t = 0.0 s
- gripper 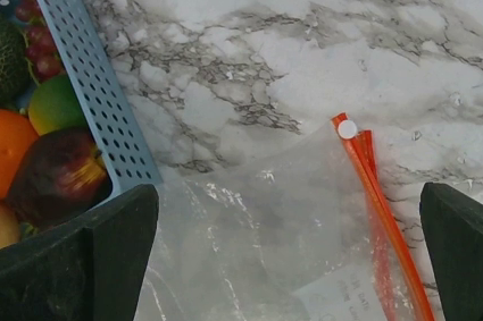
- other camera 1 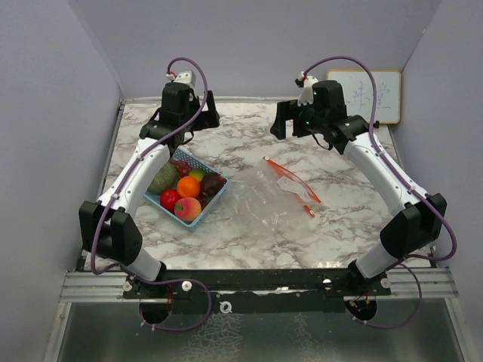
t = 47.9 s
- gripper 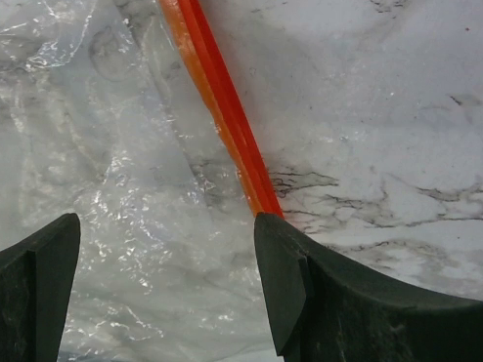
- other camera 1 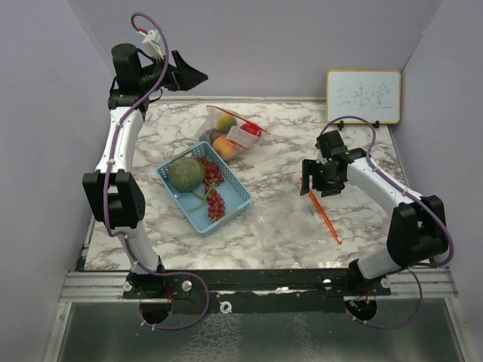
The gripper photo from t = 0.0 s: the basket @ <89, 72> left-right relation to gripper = left
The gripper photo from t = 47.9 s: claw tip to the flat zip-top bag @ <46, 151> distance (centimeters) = 11.3
